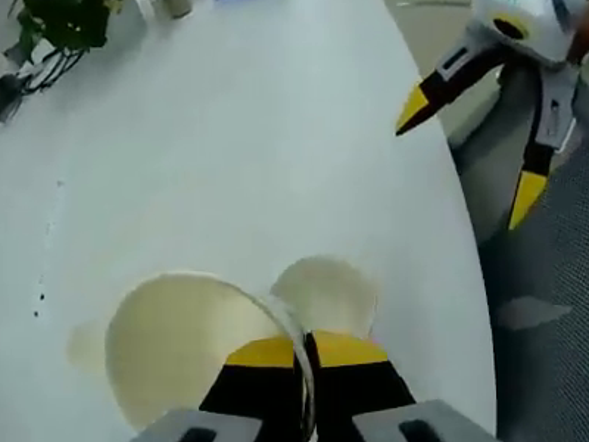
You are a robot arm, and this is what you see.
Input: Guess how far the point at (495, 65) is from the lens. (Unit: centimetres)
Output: I'd say 19.6 centimetres.
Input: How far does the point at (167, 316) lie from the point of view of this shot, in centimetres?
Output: The camera is 12.6 centimetres from the point at (167, 316).
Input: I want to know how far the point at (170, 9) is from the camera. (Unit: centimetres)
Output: I'd say 53.5 centimetres.
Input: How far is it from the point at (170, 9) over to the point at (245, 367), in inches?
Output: approx 28.7 inches
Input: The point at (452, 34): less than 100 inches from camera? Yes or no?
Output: yes
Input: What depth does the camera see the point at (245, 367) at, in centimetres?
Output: About 8.7 centimetres.
